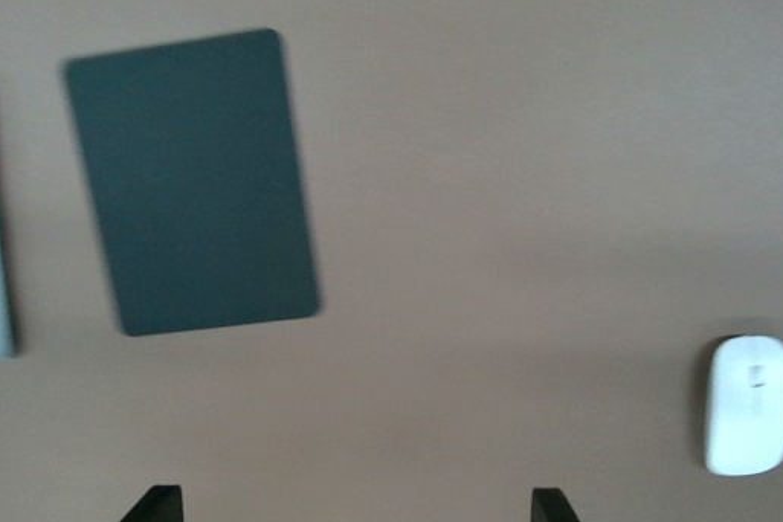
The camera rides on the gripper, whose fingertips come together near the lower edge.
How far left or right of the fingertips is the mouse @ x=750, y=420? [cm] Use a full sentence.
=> Measured sideways from the fingers, the position of the mouse @ x=750, y=420 is 27.4 cm to the right.
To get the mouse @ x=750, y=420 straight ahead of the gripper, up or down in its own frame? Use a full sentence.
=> In the gripper's own frame, pointing straight at the mouse @ x=750, y=420 requires the gripper to move down.
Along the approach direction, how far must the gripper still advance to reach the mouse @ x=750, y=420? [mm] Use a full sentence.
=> Only counting the approach direction, the mouse @ x=750, y=420 is forward of the fingertip plane by 267 mm.
